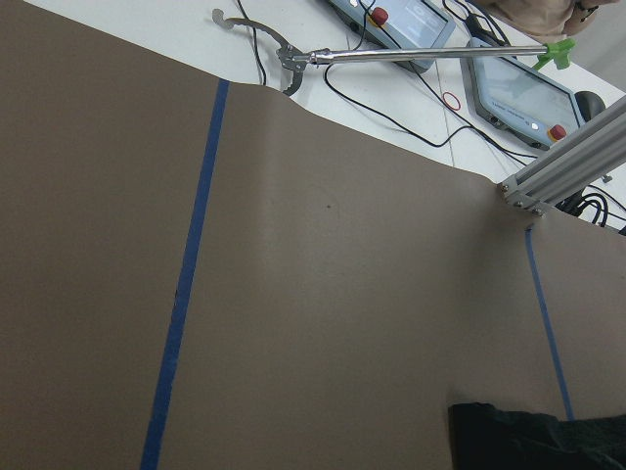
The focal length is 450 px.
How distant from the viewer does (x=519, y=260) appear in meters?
0.539

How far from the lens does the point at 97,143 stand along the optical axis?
0.362 metres

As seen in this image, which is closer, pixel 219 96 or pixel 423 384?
pixel 423 384

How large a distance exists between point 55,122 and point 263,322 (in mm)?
225

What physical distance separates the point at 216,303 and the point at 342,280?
0.391ft

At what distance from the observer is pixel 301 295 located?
15.08 inches

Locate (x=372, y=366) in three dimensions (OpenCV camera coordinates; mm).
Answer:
(49, 108, 382)

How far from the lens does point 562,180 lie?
53.3 cm

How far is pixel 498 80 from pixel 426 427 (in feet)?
2.526

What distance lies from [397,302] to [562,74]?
999 millimetres

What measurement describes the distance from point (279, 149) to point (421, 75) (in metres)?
0.503

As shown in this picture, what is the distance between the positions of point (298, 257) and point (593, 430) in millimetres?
350

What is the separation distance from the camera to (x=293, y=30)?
2.387ft

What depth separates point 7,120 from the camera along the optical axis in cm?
33.8

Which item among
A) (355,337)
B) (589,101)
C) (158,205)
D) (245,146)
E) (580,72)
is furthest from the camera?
(580,72)

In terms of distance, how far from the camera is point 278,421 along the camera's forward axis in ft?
1.070

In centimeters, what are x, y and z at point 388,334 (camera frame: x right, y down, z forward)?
(6.7, 8.6, 40.5)

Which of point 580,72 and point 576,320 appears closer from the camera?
point 576,320

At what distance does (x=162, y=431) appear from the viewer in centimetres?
29.0

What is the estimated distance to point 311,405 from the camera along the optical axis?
34.3 centimetres

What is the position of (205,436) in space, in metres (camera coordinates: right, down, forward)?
(-0.071, 0.131, 0.300)

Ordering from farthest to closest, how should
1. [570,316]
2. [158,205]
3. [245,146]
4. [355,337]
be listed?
[570,316], [245,146], [355,337], [158,205]

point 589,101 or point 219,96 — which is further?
point 589,101
